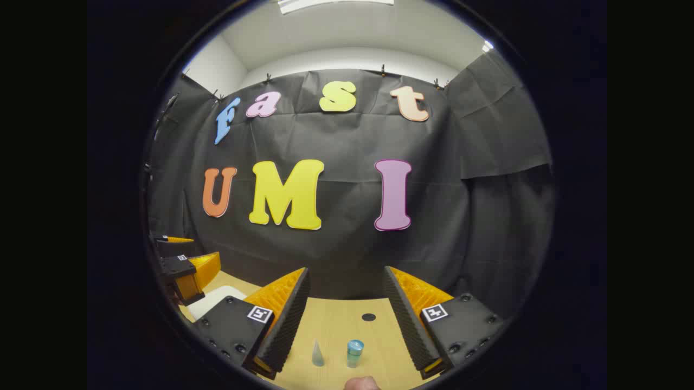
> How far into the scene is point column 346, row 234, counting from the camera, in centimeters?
~71.1 cm
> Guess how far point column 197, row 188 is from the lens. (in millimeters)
~750 mm
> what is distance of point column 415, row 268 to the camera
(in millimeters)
~734 mm
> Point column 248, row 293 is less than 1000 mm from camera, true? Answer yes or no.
yes
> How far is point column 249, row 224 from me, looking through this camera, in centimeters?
~73.2 cm
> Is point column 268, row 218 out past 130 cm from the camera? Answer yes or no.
no
